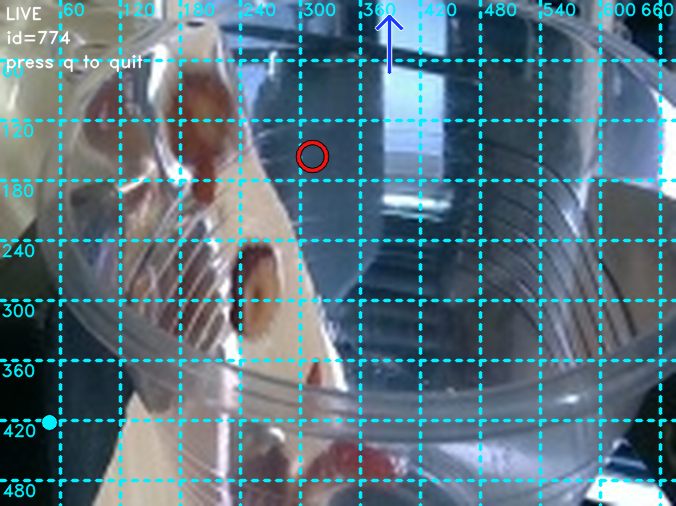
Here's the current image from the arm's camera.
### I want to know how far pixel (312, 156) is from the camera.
5.4 in

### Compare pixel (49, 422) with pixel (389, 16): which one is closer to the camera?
pixel (49, 422)

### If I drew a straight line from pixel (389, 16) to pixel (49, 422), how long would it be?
3.0 in

